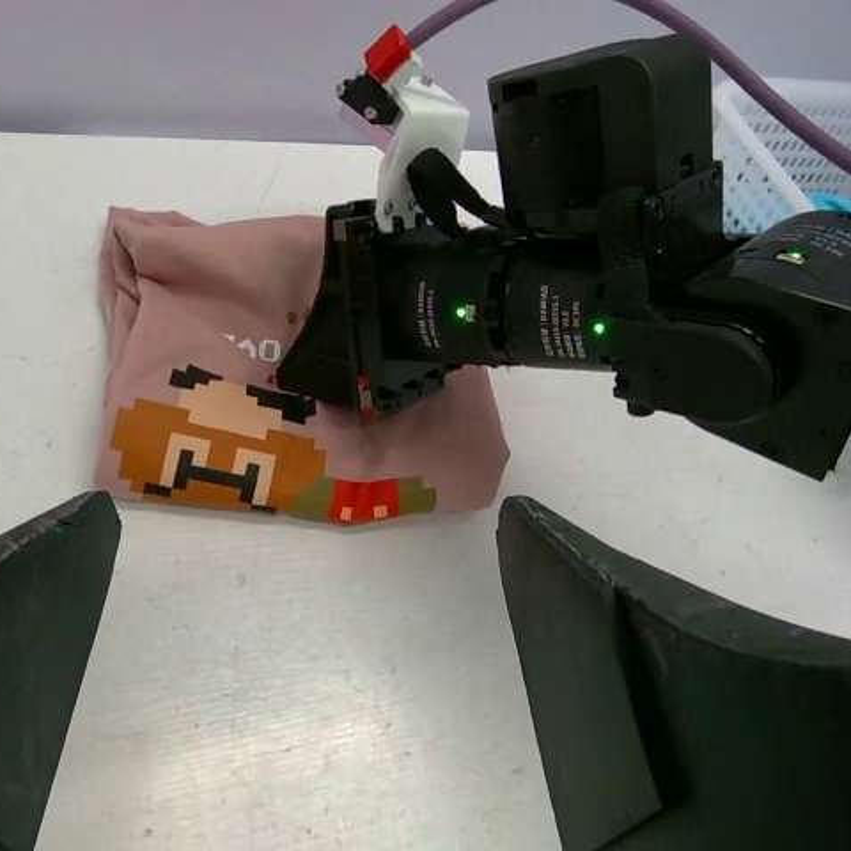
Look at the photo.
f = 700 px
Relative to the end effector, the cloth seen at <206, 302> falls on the left.
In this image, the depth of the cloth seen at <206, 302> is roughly 425 mm.
